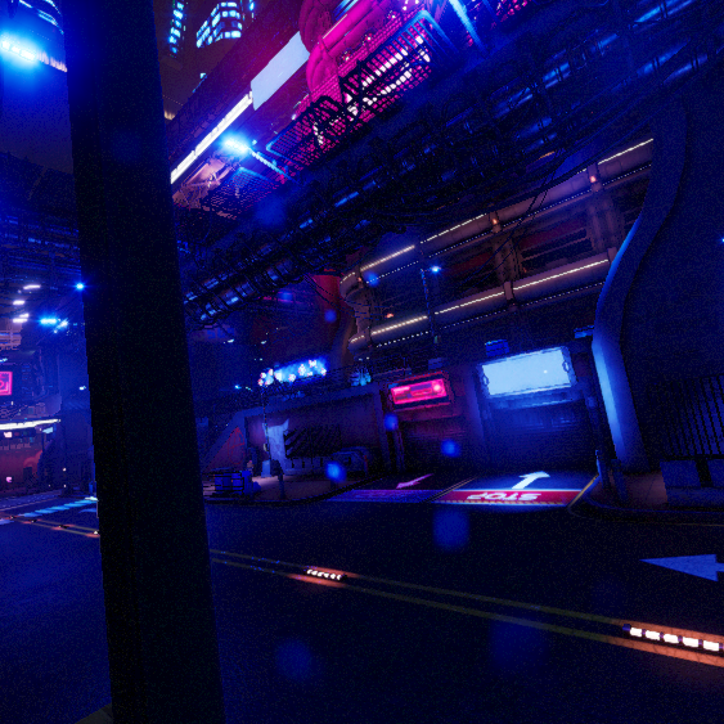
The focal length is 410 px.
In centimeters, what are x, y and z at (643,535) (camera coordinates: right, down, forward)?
(578, 356, 854)

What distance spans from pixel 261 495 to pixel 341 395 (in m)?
6.99

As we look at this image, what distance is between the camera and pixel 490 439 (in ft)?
60.9

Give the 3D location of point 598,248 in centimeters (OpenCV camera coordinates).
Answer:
(1177, -563, 2063)

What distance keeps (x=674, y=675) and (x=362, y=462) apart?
662 inches

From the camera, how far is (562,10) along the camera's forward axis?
10.2 meters

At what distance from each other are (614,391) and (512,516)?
572 cm

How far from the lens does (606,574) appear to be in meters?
7.12

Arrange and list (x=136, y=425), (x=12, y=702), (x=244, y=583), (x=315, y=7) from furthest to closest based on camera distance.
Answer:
(x=315, y=7), (x=244, y=583), (x=12, y=702), (x=136, y=425)

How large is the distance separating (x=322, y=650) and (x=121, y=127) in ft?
22.9

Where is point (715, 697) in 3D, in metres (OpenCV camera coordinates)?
(3.55, 3.37, 4.19)

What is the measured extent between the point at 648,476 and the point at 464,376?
7.98m

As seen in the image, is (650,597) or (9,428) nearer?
(650,597)

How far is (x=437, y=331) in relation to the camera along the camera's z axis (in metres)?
25.7

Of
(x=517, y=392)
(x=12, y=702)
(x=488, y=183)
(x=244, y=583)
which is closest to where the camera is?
(x=12, y=702)

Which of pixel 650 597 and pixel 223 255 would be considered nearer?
pixel 650 597

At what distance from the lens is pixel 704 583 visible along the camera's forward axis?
6373 mm

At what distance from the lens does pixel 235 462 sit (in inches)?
1197

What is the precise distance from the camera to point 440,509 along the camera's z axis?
13.0 m

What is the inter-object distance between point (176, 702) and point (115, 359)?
0.79 metres

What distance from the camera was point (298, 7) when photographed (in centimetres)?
3615

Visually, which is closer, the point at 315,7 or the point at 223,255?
the point at 223,255

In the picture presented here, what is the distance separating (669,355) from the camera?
12837 mm
